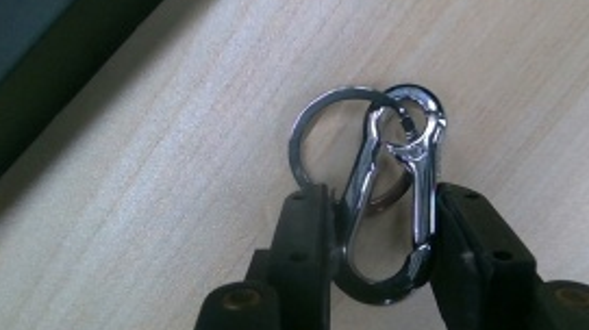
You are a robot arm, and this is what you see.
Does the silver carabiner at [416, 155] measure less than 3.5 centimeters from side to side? Yes
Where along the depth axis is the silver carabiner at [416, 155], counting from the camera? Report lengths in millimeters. 91
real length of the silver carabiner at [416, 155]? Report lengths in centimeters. 4.8
